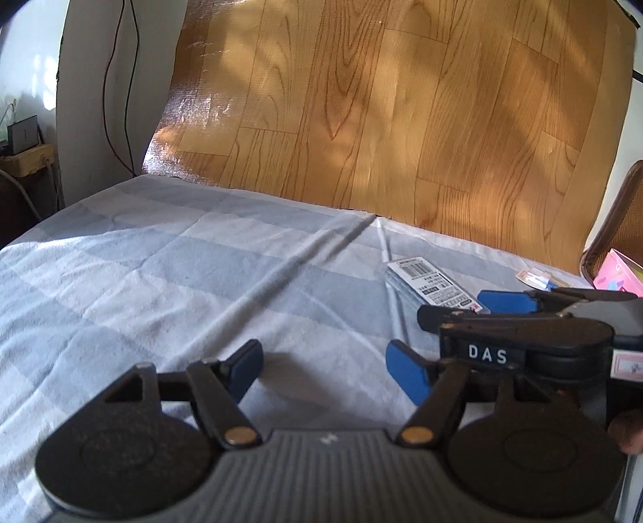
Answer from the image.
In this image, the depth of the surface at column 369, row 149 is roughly forty centimetres.
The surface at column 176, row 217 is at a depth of twenty-eight centimetres.
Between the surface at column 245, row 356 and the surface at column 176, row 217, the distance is twenty-two centimetres.
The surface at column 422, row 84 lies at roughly thirty-four centimetres from the camera.
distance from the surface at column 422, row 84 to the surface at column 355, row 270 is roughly twenty-nine centimetres
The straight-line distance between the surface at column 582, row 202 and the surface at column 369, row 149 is thirty-nine centimetres.
